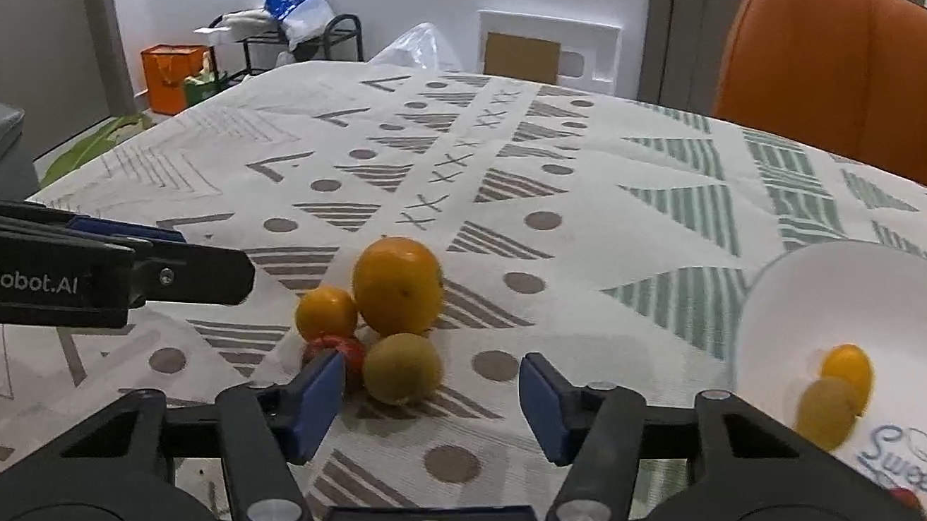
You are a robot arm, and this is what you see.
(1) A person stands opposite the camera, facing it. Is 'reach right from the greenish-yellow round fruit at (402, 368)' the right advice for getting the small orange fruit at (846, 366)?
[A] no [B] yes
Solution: A
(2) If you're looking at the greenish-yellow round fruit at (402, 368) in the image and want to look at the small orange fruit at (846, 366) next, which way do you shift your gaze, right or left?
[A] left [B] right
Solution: B
